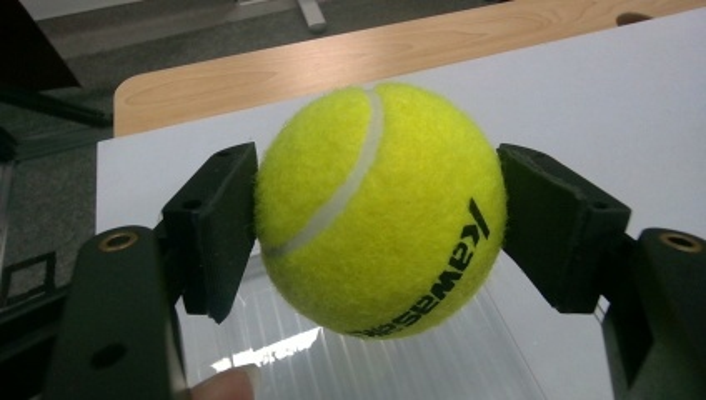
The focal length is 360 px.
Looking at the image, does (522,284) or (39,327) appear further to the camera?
(522,284)

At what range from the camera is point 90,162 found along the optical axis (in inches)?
43.64

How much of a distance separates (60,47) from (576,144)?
172.7cm

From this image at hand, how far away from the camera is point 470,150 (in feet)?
0.285

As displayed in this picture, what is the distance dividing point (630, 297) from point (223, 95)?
0.336 m

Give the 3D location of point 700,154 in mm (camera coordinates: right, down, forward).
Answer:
(270, -35, 277)

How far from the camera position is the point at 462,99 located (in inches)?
11.94

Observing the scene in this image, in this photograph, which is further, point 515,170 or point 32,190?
point 32,190

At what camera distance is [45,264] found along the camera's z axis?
93.3 centimetres

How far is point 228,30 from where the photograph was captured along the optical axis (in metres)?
1.436

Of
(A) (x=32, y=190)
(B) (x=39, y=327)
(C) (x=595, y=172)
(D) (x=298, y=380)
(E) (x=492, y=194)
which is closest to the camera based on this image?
(B) (x=39, y=327)

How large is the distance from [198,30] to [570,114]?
150.3 cm

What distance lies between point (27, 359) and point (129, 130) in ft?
0.980

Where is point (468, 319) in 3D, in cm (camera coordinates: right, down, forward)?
(6.5, 6.6, 19.9)

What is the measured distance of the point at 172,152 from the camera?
27.4 centimetres

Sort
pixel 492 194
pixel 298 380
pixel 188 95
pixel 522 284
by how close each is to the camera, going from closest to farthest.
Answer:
1. pixel 492 194
2. pixel 298 380
3. pixel 522 284
4. pixel 188 95

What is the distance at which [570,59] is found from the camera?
335 mm

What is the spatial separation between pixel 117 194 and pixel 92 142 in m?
1.123

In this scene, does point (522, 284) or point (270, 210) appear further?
point (522, 284)

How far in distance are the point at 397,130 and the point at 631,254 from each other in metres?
0.055

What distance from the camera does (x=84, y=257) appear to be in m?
0.068

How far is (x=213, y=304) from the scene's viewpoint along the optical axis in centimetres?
8.1

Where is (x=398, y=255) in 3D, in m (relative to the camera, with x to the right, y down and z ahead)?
(0.011, 0.012, 0.080)
